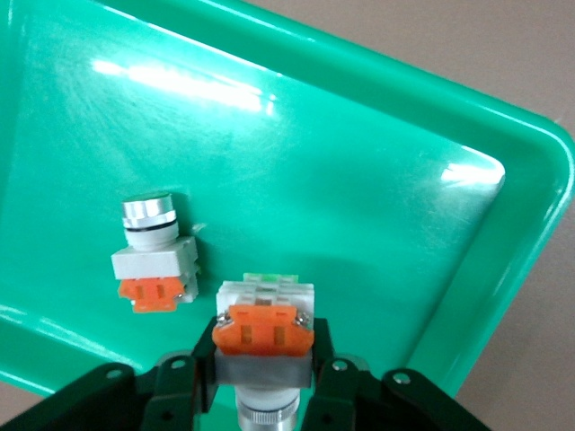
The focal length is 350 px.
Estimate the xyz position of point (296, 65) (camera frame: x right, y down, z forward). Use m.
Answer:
(0.003, -0.078, 0.174)

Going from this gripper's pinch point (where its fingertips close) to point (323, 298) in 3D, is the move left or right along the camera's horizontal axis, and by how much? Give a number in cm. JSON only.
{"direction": "right", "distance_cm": 3.1}

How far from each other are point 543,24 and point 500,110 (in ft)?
0.19

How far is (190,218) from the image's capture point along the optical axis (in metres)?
0.21

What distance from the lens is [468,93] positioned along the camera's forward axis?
15.6cm

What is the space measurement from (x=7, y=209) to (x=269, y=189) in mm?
168

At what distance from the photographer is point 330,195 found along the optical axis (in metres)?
0.20

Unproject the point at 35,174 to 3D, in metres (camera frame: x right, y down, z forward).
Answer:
(-0.155, -0.027, 0.210)

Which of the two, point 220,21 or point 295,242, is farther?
point 295,242

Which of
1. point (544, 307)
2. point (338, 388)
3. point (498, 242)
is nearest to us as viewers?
point (338, 388)

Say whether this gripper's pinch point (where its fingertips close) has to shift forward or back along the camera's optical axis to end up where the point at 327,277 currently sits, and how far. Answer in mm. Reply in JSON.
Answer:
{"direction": "forward", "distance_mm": 45}

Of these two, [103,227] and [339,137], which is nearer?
[339,137]

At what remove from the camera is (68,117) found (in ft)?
0.66

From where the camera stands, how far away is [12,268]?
0.745ft

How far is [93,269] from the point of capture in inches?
8.74

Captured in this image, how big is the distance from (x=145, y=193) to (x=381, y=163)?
13.8 centimetres

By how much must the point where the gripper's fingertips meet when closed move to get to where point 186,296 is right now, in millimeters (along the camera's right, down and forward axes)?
(-48, -19, 32)

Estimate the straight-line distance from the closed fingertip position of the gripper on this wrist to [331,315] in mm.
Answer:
62

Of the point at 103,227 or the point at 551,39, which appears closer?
the point at 551,39

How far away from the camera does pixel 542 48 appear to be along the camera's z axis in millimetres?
173

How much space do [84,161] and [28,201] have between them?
48mm

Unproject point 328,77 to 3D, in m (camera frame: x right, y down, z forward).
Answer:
(0.019, -0.071, 0.174)

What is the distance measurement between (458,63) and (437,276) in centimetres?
11.6

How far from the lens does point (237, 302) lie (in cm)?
12.9

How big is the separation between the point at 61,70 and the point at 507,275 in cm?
26.5

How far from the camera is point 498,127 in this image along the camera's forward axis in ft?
0.53

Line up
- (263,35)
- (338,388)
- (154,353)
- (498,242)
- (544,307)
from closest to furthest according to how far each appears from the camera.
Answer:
(338,388)
(263,35)
(498,242)
(544,307)
(154,353)
